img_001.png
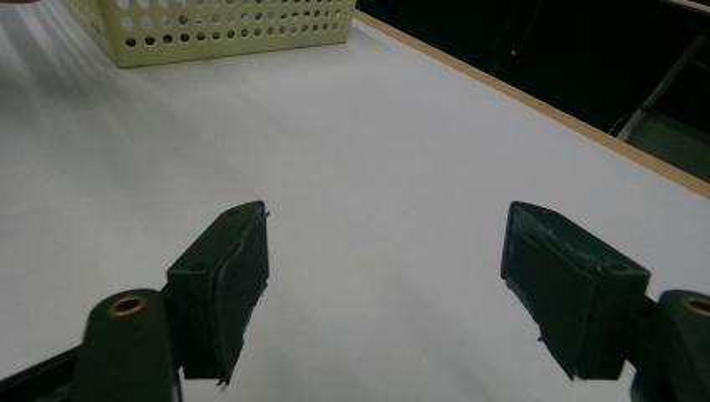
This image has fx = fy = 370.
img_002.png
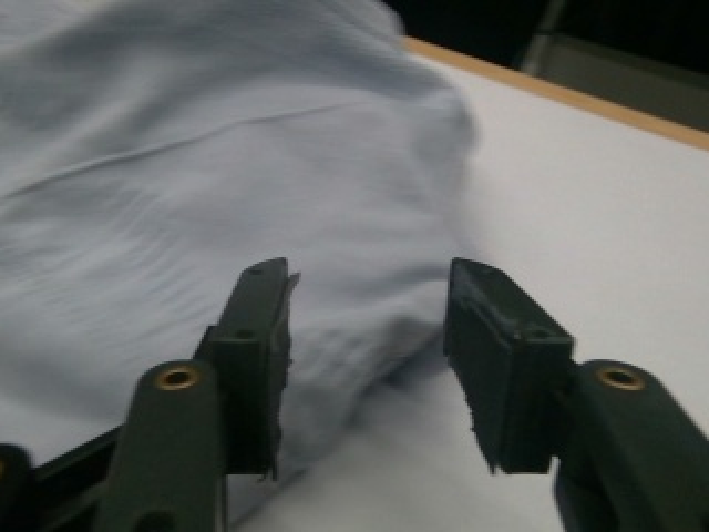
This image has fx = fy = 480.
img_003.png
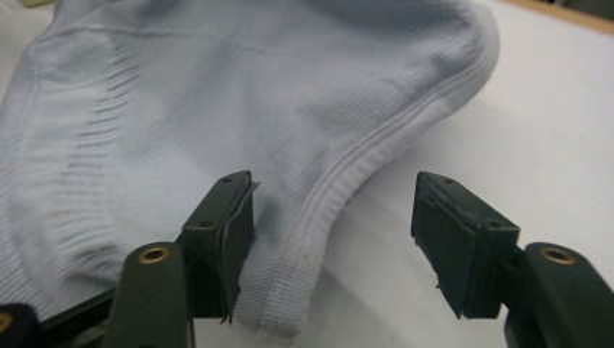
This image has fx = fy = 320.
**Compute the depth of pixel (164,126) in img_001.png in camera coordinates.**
261 mm

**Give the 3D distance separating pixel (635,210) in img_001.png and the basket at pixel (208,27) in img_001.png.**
405 mm

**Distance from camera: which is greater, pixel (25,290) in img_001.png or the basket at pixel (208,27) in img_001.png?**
The basket at pixel (208,27) in img_001.png

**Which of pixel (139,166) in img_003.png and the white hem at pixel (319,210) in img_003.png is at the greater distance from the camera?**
Pixel (139,166) in img_003.png

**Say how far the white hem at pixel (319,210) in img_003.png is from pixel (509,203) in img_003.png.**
120 mm

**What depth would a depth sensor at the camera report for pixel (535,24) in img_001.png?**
1745 mm

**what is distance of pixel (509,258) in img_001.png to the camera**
99 mm

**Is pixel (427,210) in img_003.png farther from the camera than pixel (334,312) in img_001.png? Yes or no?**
No

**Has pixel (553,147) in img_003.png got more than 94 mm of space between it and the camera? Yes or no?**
Yes

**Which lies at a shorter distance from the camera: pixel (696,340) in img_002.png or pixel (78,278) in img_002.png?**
Pixel (78,278) in img_002.png

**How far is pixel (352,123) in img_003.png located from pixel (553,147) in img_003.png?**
154 mm

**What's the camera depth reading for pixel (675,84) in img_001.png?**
1328 mm

